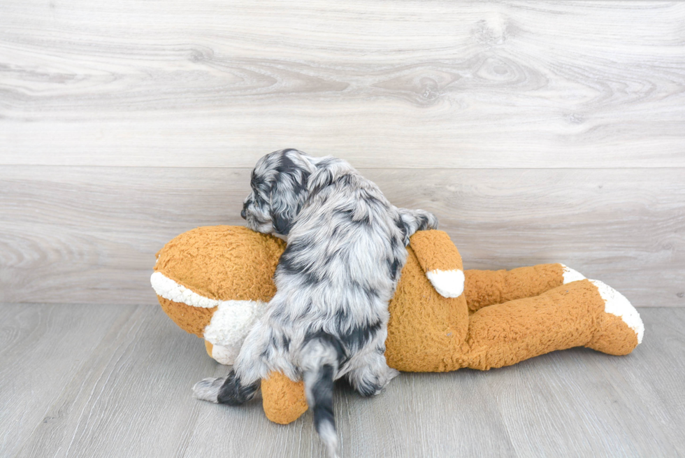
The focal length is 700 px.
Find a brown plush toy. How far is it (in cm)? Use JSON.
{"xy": [420, 306], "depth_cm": 85.4}
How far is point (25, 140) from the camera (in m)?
0.989
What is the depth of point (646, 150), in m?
0.982
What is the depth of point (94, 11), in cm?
94.2
